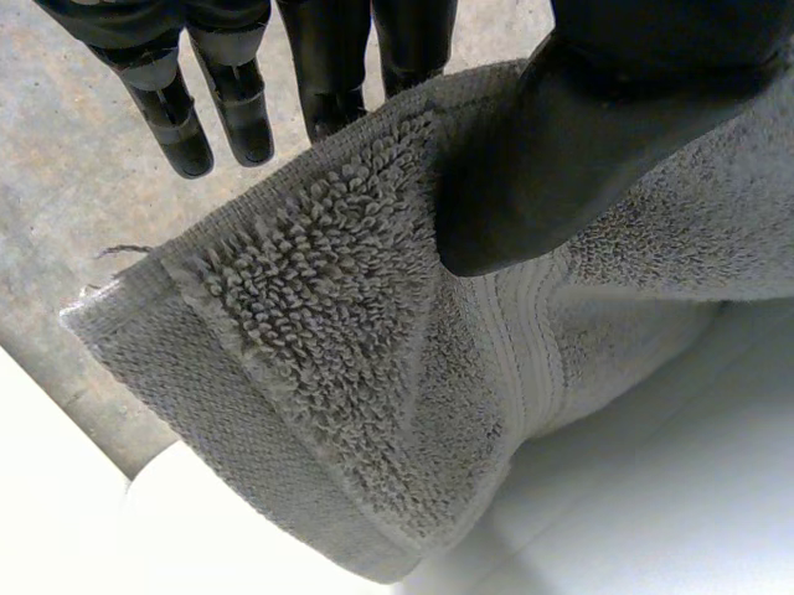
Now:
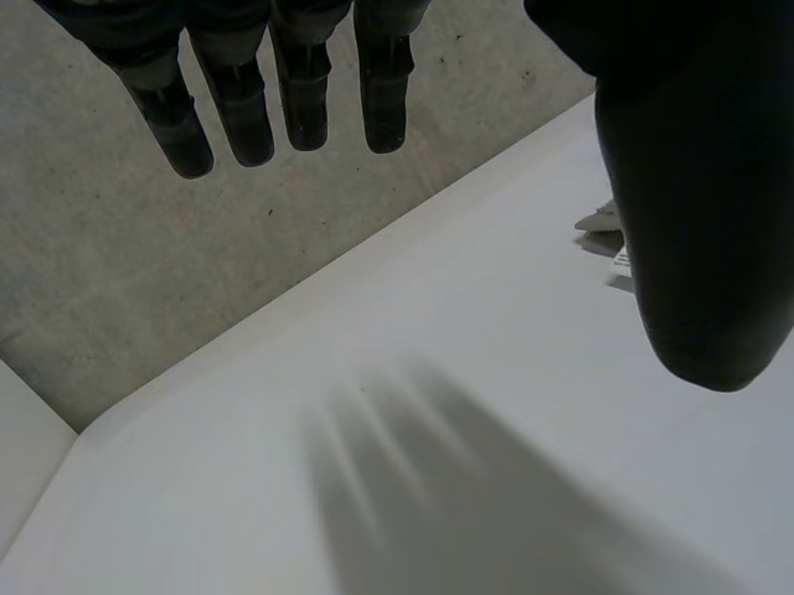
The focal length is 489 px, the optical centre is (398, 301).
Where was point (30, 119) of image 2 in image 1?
[99, 215]
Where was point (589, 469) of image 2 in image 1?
[553, 506]
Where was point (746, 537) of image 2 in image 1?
[634, 545]
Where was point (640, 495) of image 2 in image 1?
[581, 522]
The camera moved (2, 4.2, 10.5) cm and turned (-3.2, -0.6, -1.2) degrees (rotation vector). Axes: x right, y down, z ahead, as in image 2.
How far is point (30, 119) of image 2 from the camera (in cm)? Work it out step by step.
In image 1: (99, 215)
Lens distortion: small
Corrected for the turn = (99, 215) rotated by (3.2, 0.6, 1.2) degrees = (105, 181)
Shift in x = 105 - 30 = 75 px
Pixels from centre = 105 - 398 = -293 px
Depth = (focal length · move right - pixels from centre · move ahead) / shift = (489 · 2 - (-293) · 10.5) / 75 = (978 - (-3076.5)) / 75 = 4054.5 / 75 = 54.1 cm
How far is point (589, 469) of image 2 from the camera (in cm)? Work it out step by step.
In image 1: (553, 506)
Lens distortion: small
Corrected for the turn = (553, 506) rotated by (3.2, 0.6, 1.2) degrees = (551, 478)
Shift in x = 551 - 589 = -38 px
Pixels from centre = 551 - 398 = 153 px
Depth = (focal length · move right - pixels from centre · move ahead) / shift = (489 · 2 - 153 · 10.5) / (-38) = (978 - 1606.5) / (-38) = -628.5 / (-38) = 16.5 cm
